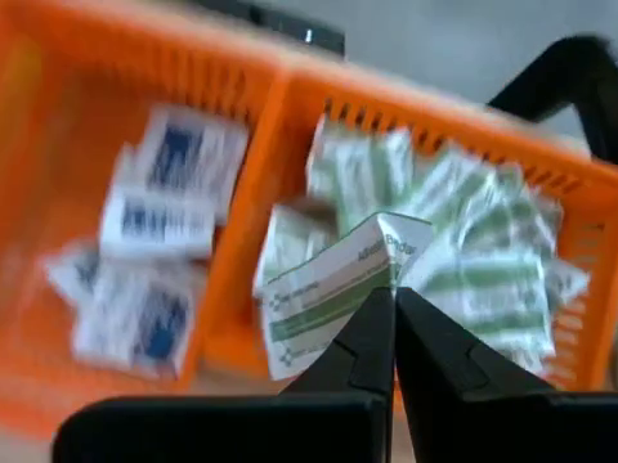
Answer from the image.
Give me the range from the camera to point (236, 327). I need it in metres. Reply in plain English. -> Point (236, 327) has a depth from the camera of 0.165 metres.
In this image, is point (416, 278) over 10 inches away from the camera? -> no
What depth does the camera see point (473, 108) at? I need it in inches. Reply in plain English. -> Point (473, 108) appears at a camera distance of 8.6 inches.
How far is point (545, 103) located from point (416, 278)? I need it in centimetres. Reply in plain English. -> From point (545, 103) to point (416, 278) it is 13.2 centimetres.
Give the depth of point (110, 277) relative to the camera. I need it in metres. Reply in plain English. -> The range from the camera to point (110, 277) is 0.190 metres.
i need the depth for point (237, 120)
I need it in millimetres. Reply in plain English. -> The depth of point (237, 120) is 204 millimetres.
